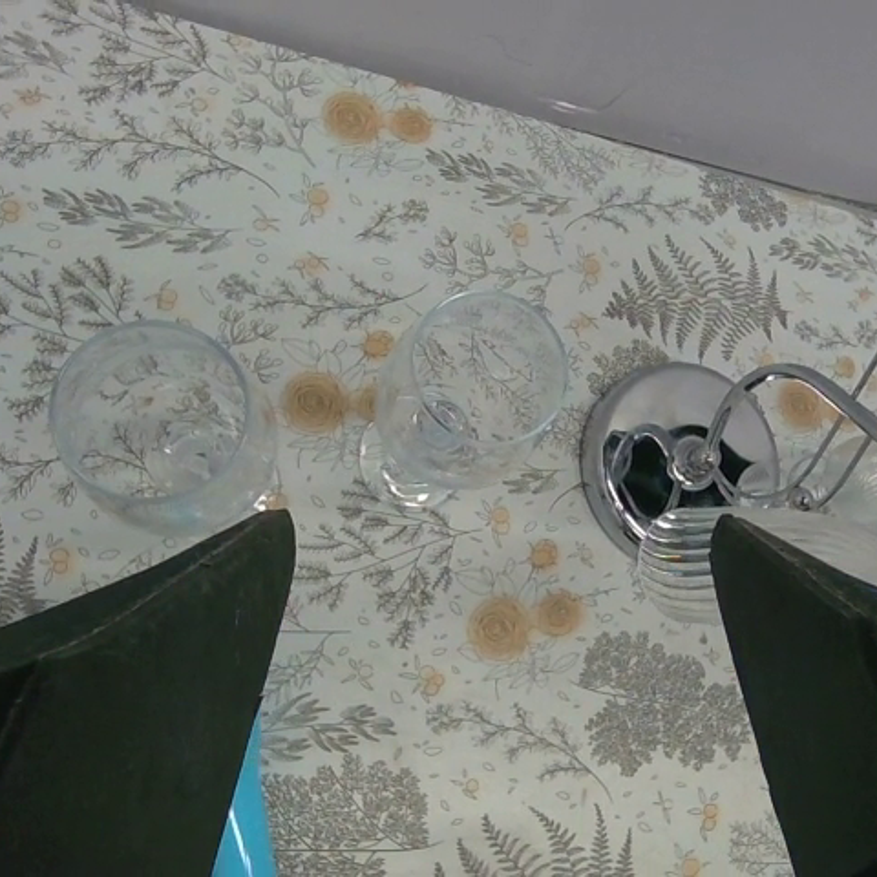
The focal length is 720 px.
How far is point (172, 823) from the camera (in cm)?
9.7
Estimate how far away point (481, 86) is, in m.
0.519
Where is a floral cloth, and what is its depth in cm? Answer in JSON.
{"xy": [485, 707], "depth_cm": 43.9}
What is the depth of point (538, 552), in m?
0.466
